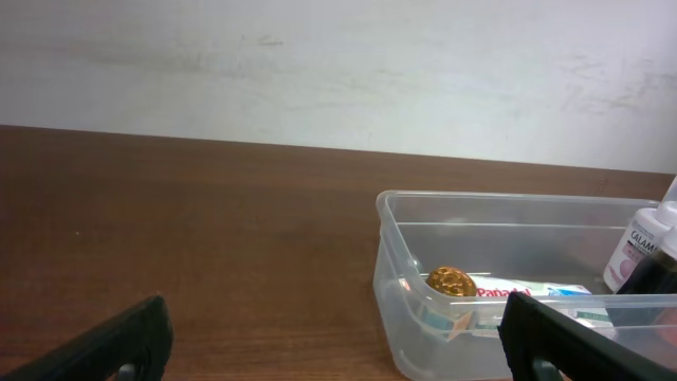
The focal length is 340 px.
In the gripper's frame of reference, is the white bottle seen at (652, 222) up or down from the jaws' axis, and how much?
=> down by 0.094 meters
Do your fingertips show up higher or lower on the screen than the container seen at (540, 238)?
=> lower
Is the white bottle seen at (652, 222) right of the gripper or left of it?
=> right
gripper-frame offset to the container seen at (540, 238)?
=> right by 0.214 meters, then down by 0.134 meters, then forward by 0.236 meters
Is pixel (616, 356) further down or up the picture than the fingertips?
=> down
